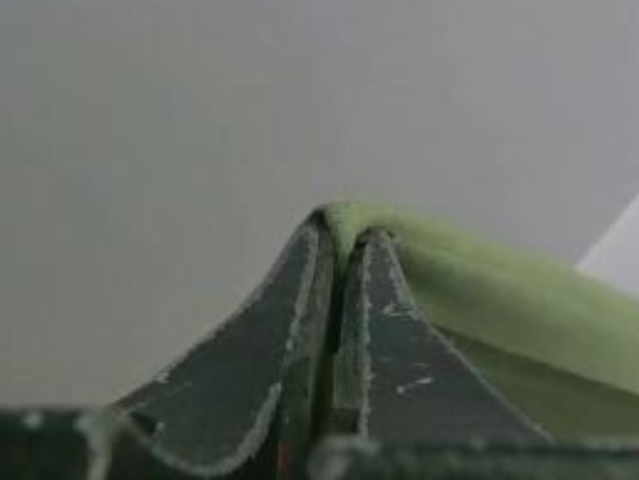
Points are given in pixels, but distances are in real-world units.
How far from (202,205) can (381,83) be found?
0.122 meters

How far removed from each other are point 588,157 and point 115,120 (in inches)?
20.27

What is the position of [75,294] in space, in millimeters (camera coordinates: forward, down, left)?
(506, 26, 122)

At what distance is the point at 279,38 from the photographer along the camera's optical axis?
1.524ft

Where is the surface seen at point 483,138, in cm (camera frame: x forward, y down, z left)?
(67.6, -7.2, -11.5)

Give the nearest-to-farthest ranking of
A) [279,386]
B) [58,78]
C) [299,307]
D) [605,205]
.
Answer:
[279,386], [299,307], [58,78], [605,205]

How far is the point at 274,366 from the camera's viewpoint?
0.093 metres

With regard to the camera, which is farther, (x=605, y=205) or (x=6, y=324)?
(x=605, y=205)

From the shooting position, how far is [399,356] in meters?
0.095

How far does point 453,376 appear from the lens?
0.090m

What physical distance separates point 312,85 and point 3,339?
0.198m

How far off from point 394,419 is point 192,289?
50.0cm

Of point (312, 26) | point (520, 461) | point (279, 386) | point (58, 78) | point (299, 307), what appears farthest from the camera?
point (312, 26)

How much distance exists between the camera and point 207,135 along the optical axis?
481 millimetres

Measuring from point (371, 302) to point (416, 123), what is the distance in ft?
1.650

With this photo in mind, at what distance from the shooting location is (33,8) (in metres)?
0.364

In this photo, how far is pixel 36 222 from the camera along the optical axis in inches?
17.73

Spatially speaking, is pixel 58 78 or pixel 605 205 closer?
pixel 58 78

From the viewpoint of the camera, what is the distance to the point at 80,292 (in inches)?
20.04

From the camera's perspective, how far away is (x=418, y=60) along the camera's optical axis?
1.822 feet

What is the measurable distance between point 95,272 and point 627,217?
2.214ft

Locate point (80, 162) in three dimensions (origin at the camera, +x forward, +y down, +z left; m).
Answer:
(0.440, -0.035, 0.106)
